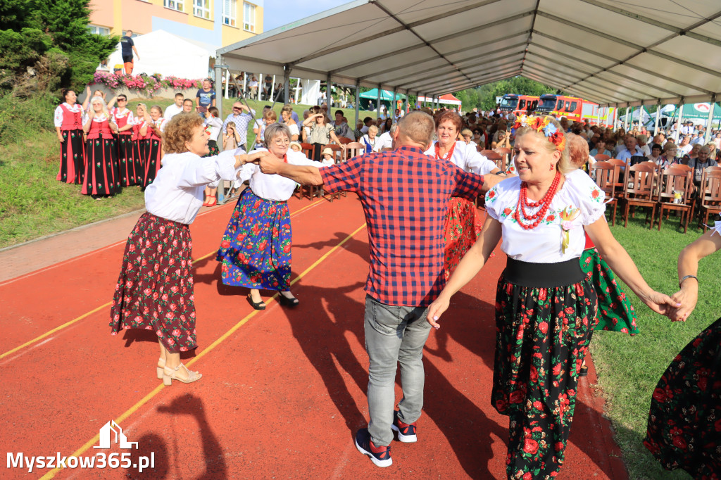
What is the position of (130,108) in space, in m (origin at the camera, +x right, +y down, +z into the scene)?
(-8.72, -5.01, 19.45)

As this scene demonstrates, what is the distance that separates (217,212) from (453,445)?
25.8ft

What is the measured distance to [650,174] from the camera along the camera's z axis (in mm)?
10711

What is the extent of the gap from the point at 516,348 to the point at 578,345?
31 centimetres

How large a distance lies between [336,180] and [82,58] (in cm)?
1589

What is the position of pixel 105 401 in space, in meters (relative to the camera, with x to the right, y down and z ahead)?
(-1.87, 1.18, 3.76)

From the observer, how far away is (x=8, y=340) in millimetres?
4684

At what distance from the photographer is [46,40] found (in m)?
13.7

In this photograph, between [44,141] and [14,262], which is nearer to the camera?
[14,262]

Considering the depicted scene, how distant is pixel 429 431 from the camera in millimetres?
3541

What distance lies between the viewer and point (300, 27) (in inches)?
384

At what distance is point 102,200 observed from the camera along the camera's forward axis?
10.9 metres

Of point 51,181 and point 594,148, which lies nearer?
point 51,181

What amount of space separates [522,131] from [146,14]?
35.1 meters

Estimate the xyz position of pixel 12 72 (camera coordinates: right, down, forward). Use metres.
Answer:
(-8.96, -4.30, 13.20)

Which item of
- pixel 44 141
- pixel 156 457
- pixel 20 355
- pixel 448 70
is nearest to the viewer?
pixel 156 457

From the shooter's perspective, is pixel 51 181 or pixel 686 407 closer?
pixel 686 407

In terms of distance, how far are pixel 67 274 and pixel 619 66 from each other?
648 inches

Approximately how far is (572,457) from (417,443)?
3.22ft

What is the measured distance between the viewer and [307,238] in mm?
8508

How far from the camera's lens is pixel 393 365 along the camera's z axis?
9.93 feet

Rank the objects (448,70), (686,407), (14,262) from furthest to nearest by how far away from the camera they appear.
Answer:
(448,70) > (14,262) > (686,407)

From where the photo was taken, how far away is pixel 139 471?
308cm
